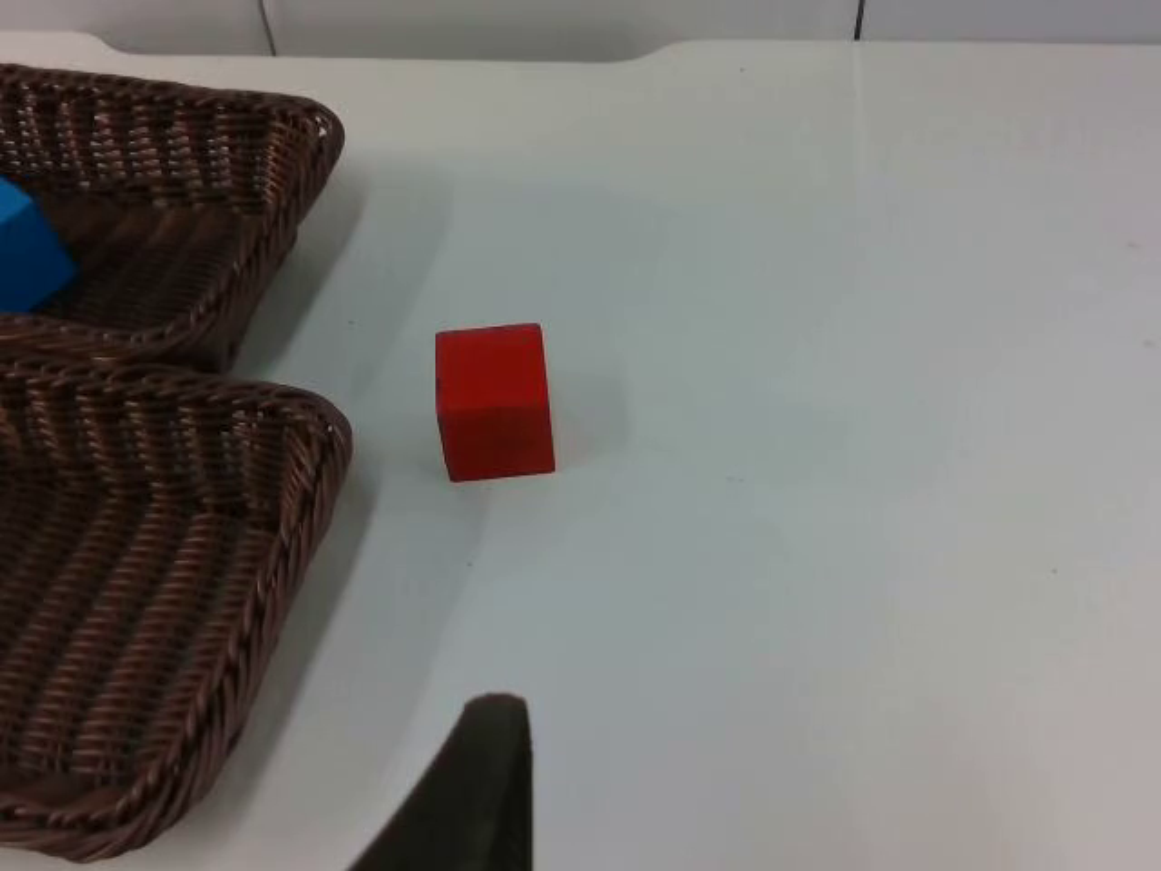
### The red cube at [494, 400] less wide than 0.1 m?
yes

### From where this photo was taken, how far away is the red cube at [494, 400]? Round it.
0.46 m

### The length of the red cube at [494, 400] is what? Round it.
0.07 m

